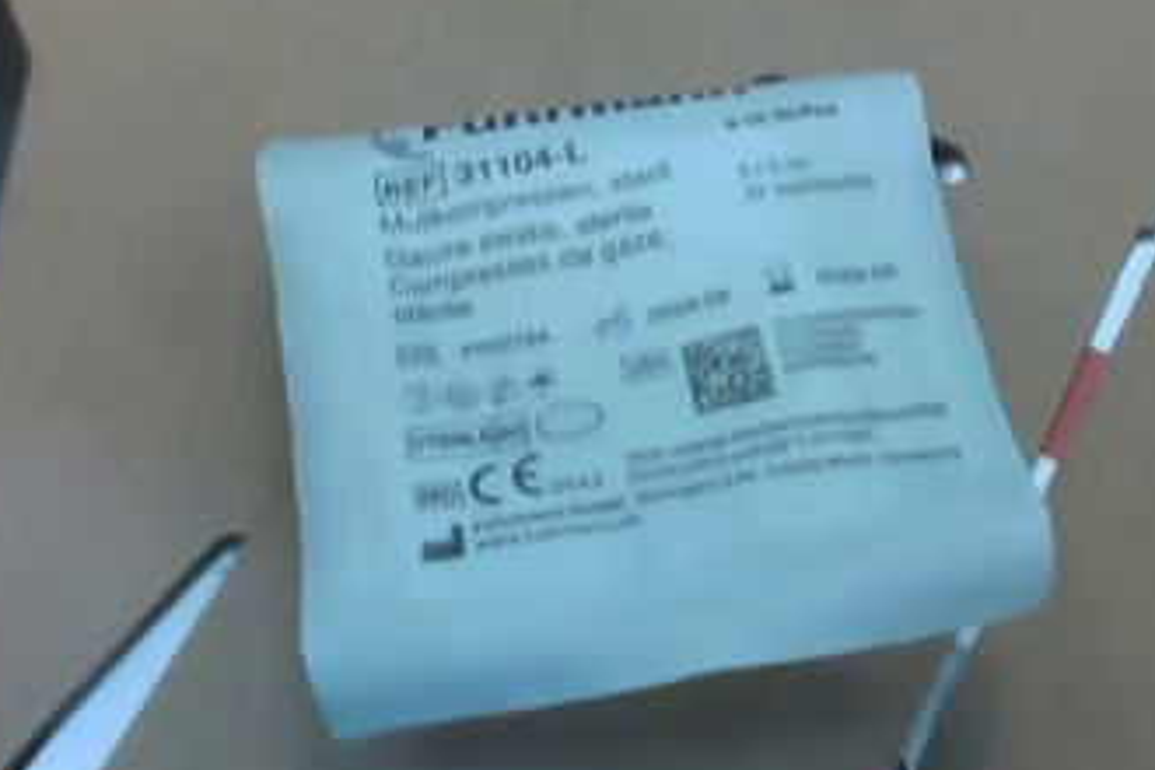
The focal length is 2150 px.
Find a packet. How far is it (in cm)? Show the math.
Position in the image: (649, 397)
Edges: (295, 444), (983, 359)
Size in pixels = √((983 − 295)² + (444 − 359)²) = 693 px
Physical size ≈ 6.9 cm
Depth = focal length × physical size ÷ size in pixels = 2150 × 6.9 ÷ 693 = 21.4 cm
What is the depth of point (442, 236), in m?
0.225
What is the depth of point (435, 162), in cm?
22.9
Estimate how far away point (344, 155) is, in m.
0.231
